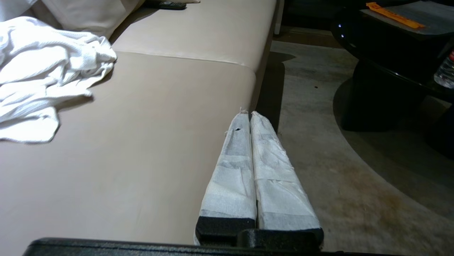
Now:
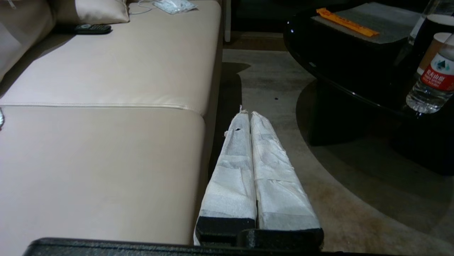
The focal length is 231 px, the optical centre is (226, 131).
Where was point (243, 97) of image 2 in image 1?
[285, 82]
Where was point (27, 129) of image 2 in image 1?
[132, 63]
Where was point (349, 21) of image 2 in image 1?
[397, 15]
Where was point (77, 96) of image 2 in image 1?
[162, 49]
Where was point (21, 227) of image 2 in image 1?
[138, 110]
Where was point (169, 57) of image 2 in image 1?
[231, 30]
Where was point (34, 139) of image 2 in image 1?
[138, 69]
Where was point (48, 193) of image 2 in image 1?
[151, 96]
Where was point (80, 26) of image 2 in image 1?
[163, 2]
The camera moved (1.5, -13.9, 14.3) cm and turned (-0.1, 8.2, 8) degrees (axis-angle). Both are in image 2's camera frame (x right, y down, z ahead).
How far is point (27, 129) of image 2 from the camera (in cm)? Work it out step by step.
Match in image 1: (132, 63)
Lens distortion: small
Without the rotation = (132, 63) rotated by (0.1, -8.2, -8) degrees = (81, 75)
Parallax in x = 81 - 27 = 54 px
Pixels from centre = 81 - 226 = -145 px
Depth = (focal length * move right - pixels from centre * move ahead) / parallax = (231 * 1.5 - (-145) * 14.3) / 54 = (346.5 - (-2073.5)) / 54 = 2420 / 54 = 44.8 cm
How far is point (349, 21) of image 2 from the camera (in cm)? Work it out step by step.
Match in image 1: (397, 15)
Lens distortion: small
Without the rotation = (397, 15) rotated by (0.1, -8.2, -8) degrees = (335, 5)
Parallax in y = 5 - 21 = -16 px
Pixels from centre = 5 - 131 = -126 px
Depth = (focal length * move down - pixels from centre * move ahead) / parallax = (231 * (-13.9) - (-126) * 14.3) / (-16) = (-3210.9 - (-1801.8)) / (-16) = -1409.1 / (-16) = 88.1 cm
